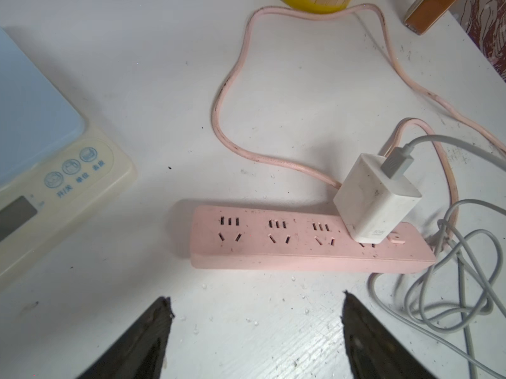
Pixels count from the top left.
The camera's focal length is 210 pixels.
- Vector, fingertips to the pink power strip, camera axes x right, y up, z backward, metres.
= (-0.008, 0.010, -0.075)
